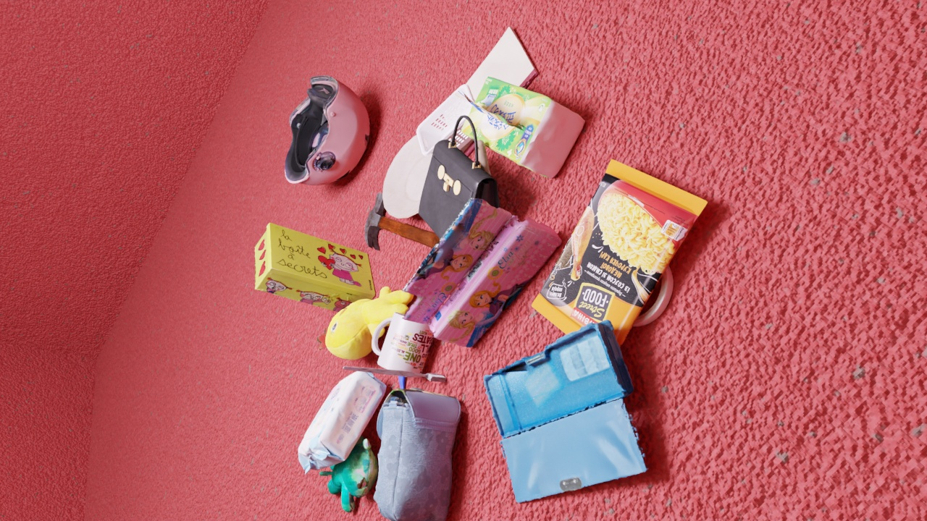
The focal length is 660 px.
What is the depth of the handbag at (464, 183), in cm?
103.8
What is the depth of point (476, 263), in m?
0.925
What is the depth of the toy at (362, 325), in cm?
121.2
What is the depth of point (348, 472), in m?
1.105
